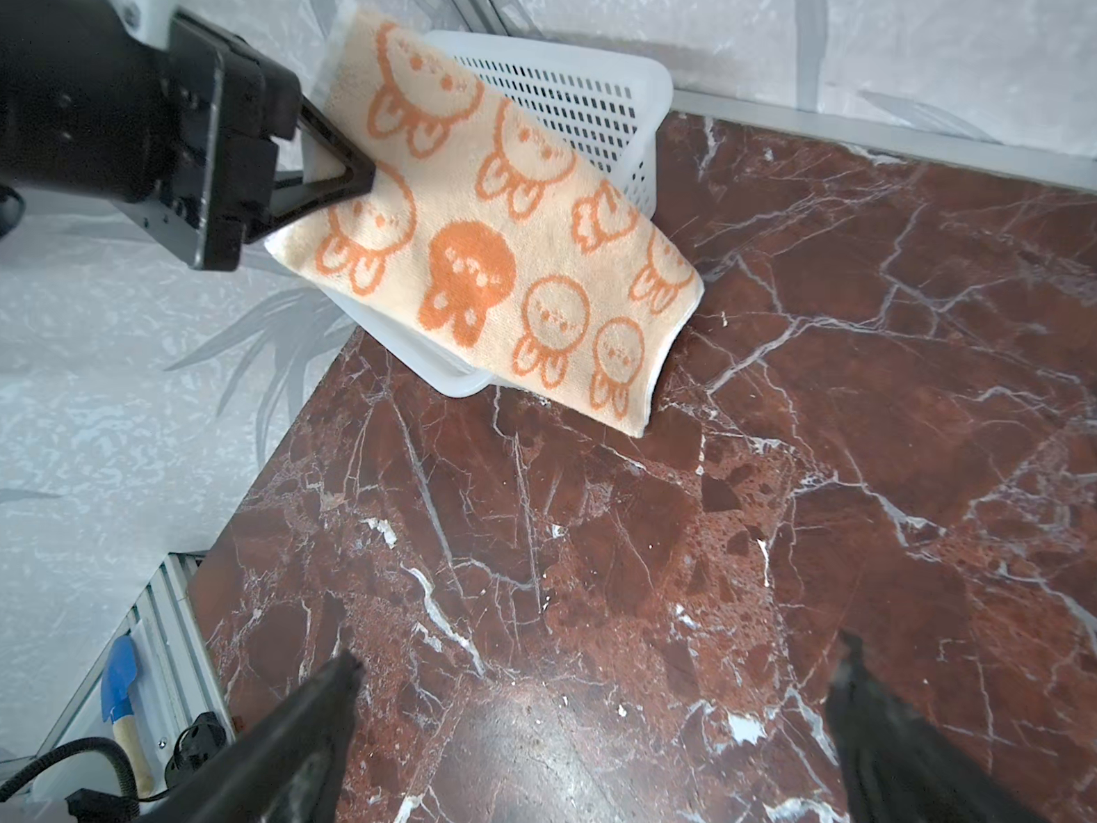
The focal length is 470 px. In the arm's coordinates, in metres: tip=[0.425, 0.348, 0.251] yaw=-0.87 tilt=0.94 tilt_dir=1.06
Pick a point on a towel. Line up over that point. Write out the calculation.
Towel: at (493, 244)
Going straight down, the gripper lands at: (747, 636)
Gap right in the image ~ -0.093 m
Gap up in the image ~ 0.197 m
Image right, in the arm's axes = (cos(yaw), sin(yaw)) = (cos(-0.87), sin(-0.87)) = (0.645, -0.764)
Image up, in the arm's axes = (-sin(yaw), cos(yaw)) = (0.764, 0.645)
Move = gap right * image right + gap up * image up = -0.093 * (0.645, -0.764) + 0.197 * (0.764, 0.645) = (0.091, 0.198) m
Target = tip + move = (0.425, 0.348) + (0.091, 0.198) = (0.516, 0.546) m
Distance to move = sqrt(0.091**2 + 0.198**2) = 0.218 m
Lined up already (within 0.02 m)? 0.218 >= 0.02, so no
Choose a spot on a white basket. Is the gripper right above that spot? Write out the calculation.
White basket: at (595, 93)
Going straight down, the gripper lands at: (747, 636)
Gap right in the image ~ -0.055 m
Gap up in the image ~ 0.378 m
Image right, in the arm's axes = (cos(yaw), sin(yaw)) = (cos(-0.87), sin(-0.87)) = (0.645, -0.764)
Image up, in the arm's axes = (-sin(yaw), cos(yaw)) = (0.764, 0.645)
Move = gap right * image right + gap up * image up = -0.055 * (0.645, -0.764) + 0.378 * (0.764, 0.645) = (0.253, 0.286) m
Target = tip + move = (0.425, 0.348) + (0.253, 0.286) = (0.678, 0.634) m
Distance to move = sqrt(0.253**2 + 0.286**2) = 0.382 m
Lined up (within 0.02 m)? 0.382 >= 0.02, so no
